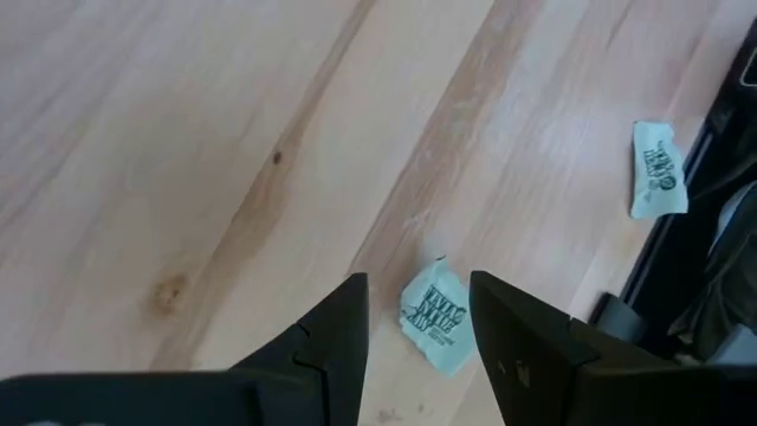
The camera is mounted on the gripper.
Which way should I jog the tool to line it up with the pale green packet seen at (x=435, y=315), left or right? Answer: right
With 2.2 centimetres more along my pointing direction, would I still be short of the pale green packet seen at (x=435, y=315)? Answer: yes
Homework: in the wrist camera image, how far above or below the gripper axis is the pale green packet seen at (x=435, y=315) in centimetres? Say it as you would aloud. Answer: down five centimetres
